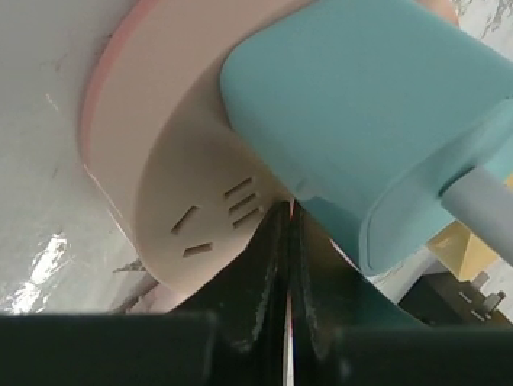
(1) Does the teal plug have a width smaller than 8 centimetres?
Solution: yep
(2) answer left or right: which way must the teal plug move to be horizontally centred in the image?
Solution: left
